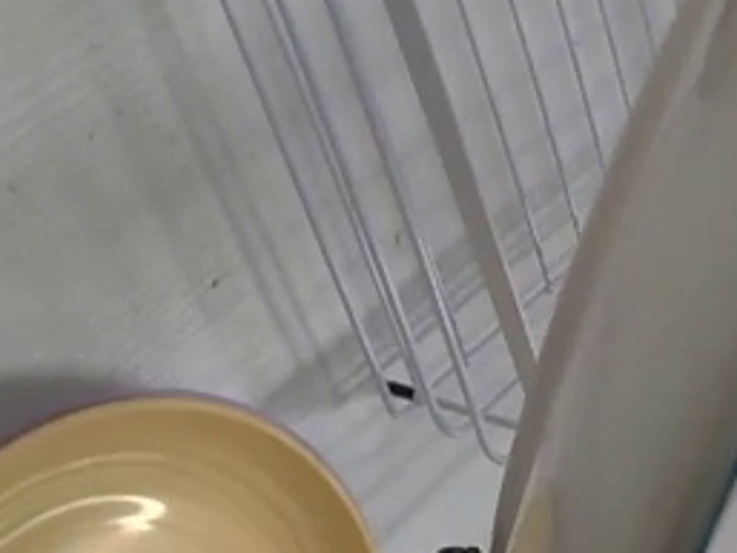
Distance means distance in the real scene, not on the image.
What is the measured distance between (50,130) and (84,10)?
0.128ft

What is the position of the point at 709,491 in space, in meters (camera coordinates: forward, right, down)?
(0.072, 0.023, 0.014)

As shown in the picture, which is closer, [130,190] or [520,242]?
[130,190]

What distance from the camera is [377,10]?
45.2 cm

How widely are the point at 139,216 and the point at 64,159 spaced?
29mm

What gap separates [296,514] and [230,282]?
8.4cm

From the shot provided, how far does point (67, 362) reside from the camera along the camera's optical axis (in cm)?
36.3

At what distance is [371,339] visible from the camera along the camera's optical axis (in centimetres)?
44.7

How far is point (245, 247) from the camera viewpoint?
40.8cm

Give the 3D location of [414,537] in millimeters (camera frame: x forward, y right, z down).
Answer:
(459, 18, 108)

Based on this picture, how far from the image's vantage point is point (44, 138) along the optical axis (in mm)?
361

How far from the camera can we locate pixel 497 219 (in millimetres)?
498

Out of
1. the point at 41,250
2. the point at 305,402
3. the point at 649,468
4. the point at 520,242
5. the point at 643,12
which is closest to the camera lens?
the point at 649,468

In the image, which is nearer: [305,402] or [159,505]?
[159,505]

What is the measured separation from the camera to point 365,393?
0.445 m

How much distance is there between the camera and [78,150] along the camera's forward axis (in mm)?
369

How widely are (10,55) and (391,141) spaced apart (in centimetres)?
15.0

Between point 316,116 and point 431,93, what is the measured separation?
0.122m

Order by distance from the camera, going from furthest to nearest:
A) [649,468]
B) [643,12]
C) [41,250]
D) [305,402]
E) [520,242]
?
1. [643,12]
2. [520,242]
3. [305,402]
4. [41,250]
5. [649,468]

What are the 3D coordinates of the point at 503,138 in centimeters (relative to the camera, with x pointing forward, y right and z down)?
(49.8, 5.9, -5.9)

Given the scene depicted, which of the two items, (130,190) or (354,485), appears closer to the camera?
(130,190)

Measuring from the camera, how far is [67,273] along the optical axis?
0.365 metres

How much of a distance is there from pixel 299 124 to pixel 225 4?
1.88 inches
